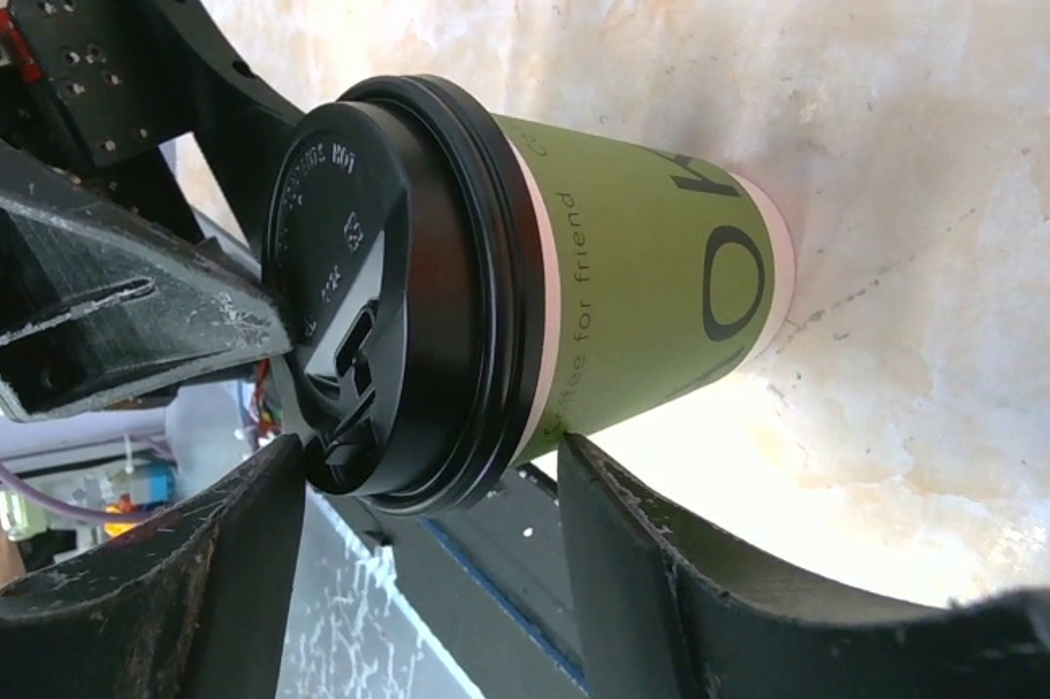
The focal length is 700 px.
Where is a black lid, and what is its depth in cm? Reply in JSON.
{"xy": [403, 257], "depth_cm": 11.0}
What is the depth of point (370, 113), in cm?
11.9
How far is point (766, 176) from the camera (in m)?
0.19
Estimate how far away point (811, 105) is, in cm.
17.5
